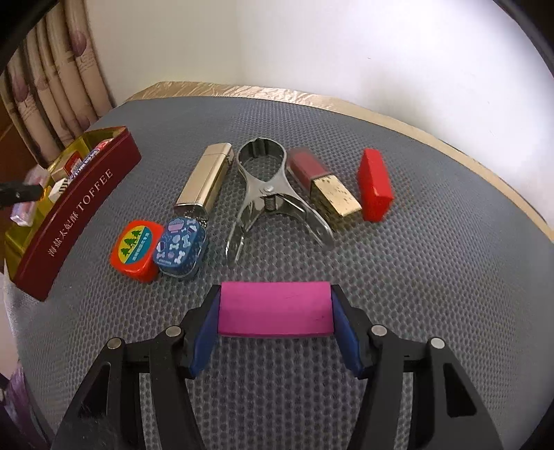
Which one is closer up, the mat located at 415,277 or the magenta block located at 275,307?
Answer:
Looks like the magenta block.
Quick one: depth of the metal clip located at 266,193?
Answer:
Depth: 16.2 cm.
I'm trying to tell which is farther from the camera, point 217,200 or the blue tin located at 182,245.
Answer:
Farther: point 217,200
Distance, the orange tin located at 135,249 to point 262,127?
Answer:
Approximately 20.0 cm.
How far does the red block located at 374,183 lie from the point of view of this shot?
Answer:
That's 15.6 cm.
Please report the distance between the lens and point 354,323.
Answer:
7.8 cm, roughly.
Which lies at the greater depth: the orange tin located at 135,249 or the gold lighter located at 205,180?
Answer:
The gold lighter, it's more distant.
